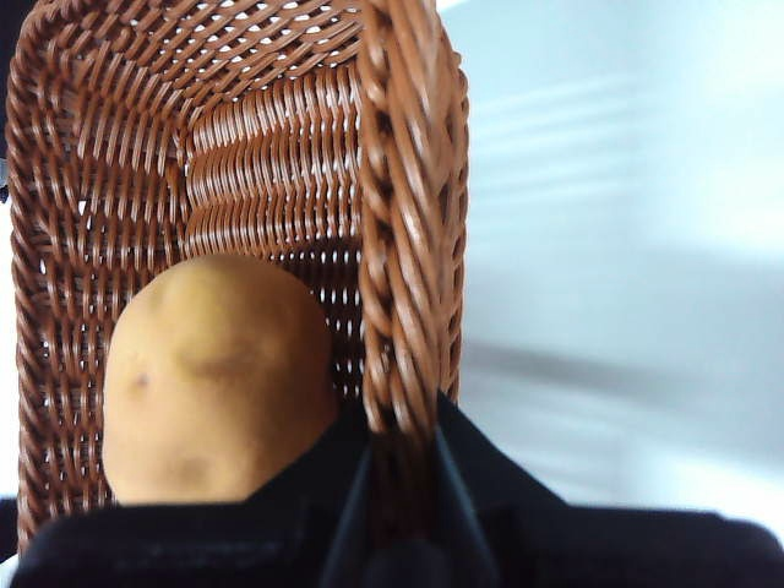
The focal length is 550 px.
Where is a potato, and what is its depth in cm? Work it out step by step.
Location: (216, 379)
Edge pixels: (106, 383), (330, 376)
Span in pixels = √((330 − 106)² + (383 − 376)²) = 224 px
True span ≈ 6.2 cm
Depth = focal length × true span ÷ span in pixels = 550 × 6.2 ÷ 224 = 15.2 cm
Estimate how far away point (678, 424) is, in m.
0.198
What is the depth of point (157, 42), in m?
0.207
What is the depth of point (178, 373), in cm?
14.2
